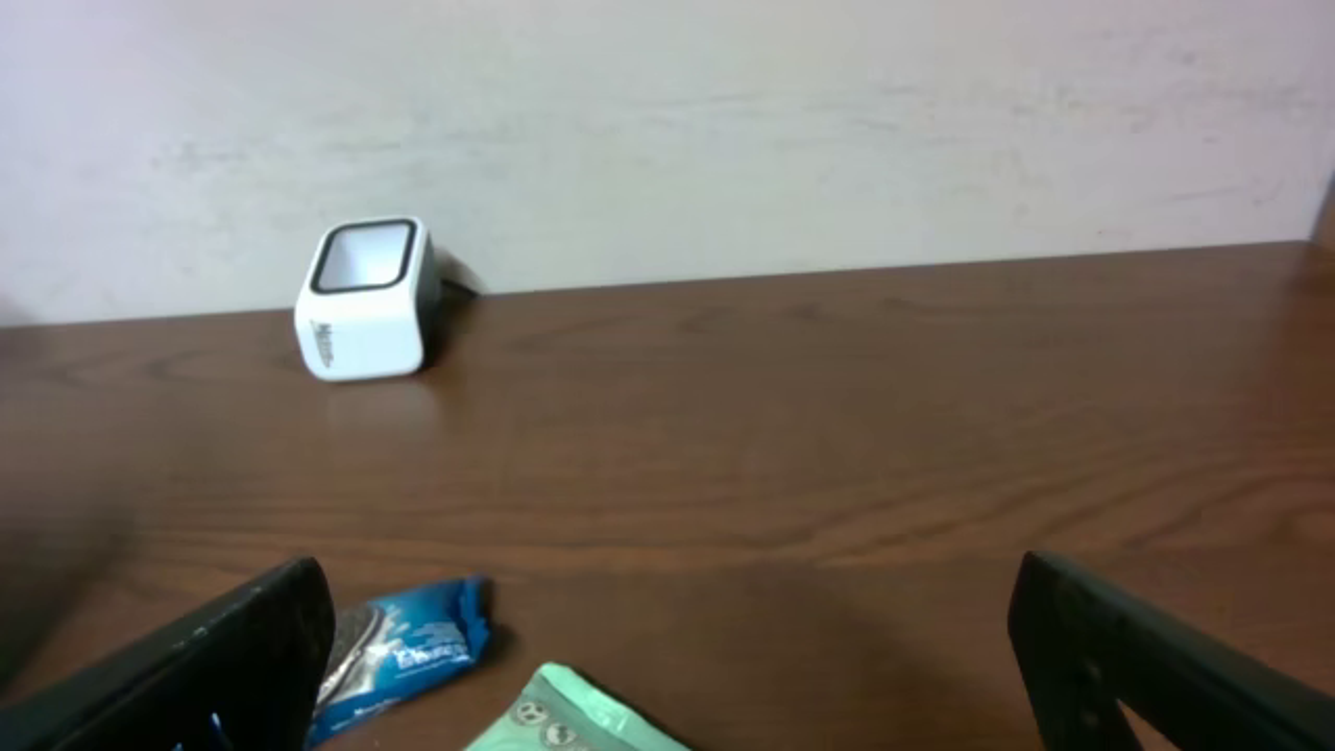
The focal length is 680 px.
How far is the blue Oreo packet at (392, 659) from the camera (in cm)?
27.2
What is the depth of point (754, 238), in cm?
60.7
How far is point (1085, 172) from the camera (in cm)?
57.9
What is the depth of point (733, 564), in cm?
32.5
